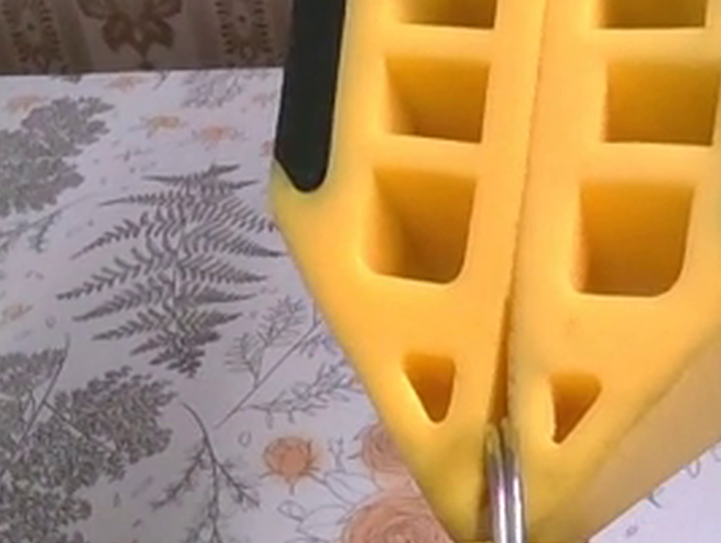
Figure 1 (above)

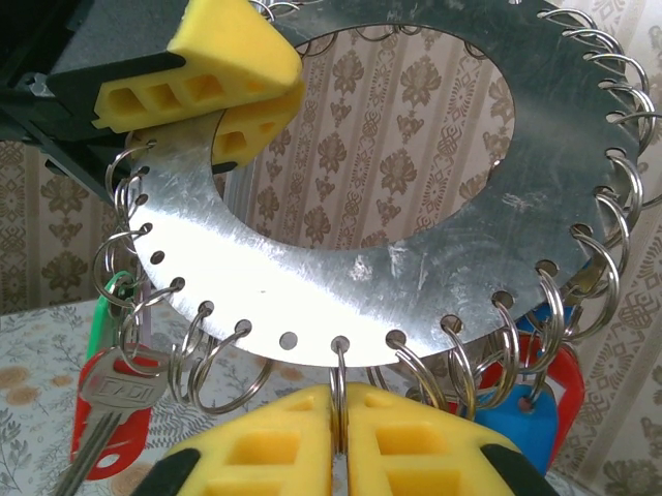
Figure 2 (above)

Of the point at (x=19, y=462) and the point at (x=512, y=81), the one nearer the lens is the point at (x=512, y=81).
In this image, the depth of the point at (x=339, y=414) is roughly eight centimetres.
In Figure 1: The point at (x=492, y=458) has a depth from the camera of nine centimetres.
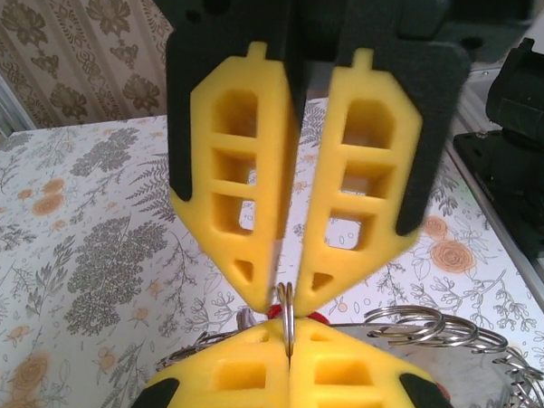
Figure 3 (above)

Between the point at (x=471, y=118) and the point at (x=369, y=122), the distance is fifty centimetres.
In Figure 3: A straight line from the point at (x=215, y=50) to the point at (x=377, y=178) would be five centimetres long.
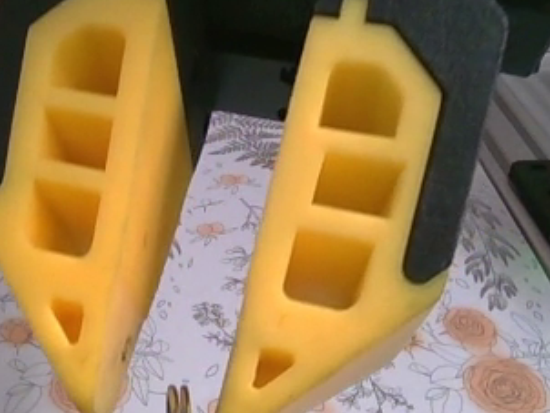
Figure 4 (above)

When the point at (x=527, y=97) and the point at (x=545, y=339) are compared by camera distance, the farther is the point at (x=527, y=97).
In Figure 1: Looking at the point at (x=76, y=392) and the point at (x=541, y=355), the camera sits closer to the point at (x=541, y=355).
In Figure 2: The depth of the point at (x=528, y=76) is eleven centimetres.
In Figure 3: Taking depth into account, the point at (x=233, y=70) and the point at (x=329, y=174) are three centimetres apart.
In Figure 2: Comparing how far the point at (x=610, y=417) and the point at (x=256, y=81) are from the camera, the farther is the point at (x=610, y=417).
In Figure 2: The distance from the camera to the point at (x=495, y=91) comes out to fifty-four centimetres.
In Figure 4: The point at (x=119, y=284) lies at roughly ten centimetres from the camera.
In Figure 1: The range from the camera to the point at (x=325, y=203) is ten centimetres.
